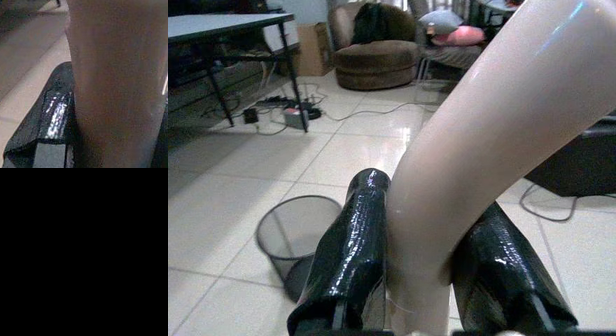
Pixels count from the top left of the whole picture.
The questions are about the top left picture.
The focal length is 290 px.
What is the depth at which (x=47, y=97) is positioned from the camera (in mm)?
70

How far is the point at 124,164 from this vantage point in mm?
68

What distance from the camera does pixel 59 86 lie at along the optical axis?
0.242ft

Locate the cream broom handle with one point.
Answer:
(140,13)

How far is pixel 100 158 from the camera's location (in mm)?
67

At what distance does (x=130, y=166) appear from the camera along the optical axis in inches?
2.73

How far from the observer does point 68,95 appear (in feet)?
0.226

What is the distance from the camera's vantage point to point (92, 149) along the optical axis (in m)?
0.066
